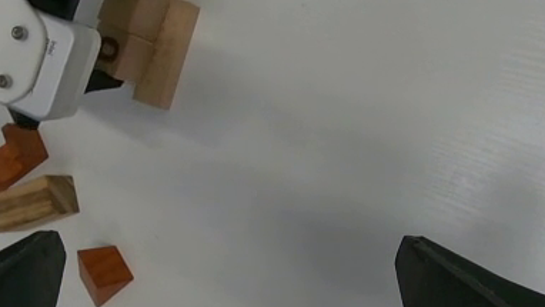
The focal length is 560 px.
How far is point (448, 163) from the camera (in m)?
0.314
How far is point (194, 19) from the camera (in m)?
0.386
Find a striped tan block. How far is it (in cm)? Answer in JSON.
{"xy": [34, 203], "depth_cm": 40.9}
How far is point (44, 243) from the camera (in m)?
0.138
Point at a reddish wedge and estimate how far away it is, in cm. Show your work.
Pixel: (104, 273)
Endpoints: (92, 248), (115, 293)
Span in pixels = sqrt((115 - 92)^2 + (293 - 248)^2) = 51 px
Real span ≈ 3.5 cm
Distance from the camera = focal length * real span / span in pixels = 560 * 3.5 / 51 = 38.4 cm
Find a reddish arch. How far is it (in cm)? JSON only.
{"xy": [4, 163], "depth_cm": 44.7}
